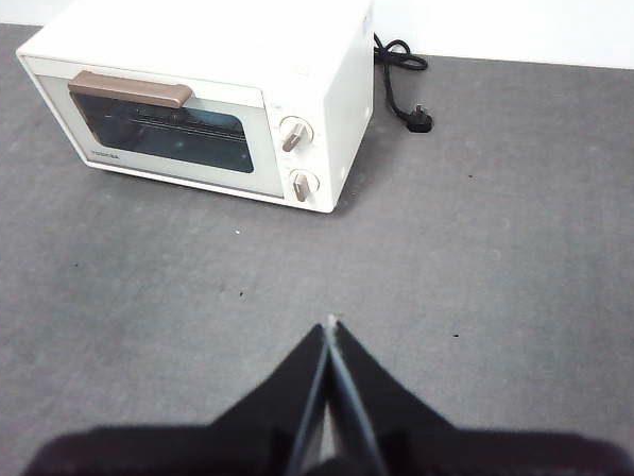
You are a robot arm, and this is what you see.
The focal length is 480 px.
For this photo, is point (461, 18) or point (570, 191) closer to the camera?

Closer: point (570, 191)

At what distance from the camera does point (513, 296) appear (cm)?

It's 53.3 cm away.

please estimate depth for point (377, 15)
(in cm)

Close to 80.4 cm.

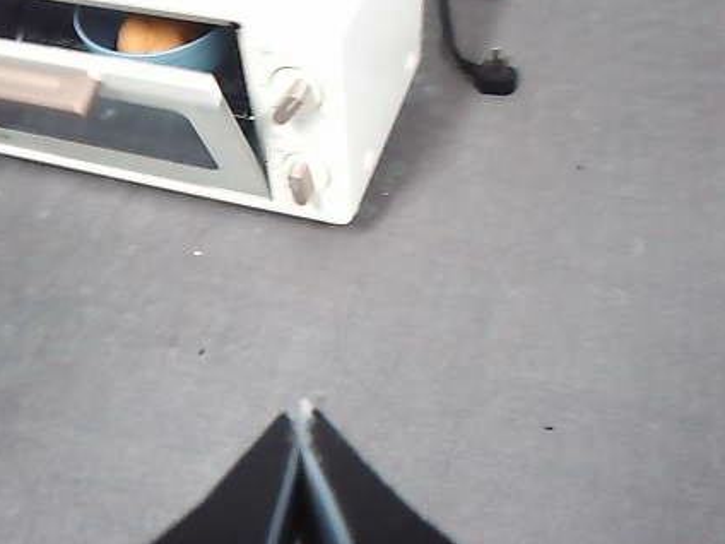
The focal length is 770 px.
For this photo, is point (43, 9) or point (139, 413) closer to the camera?

Closer: point (139, 413)

At what distance from the camera does point (421, 257) appear (cm)?

It's 60.6 cm away.

please estimate depth for point (47, 250)
(in cm)

Close to 61.6 cm.

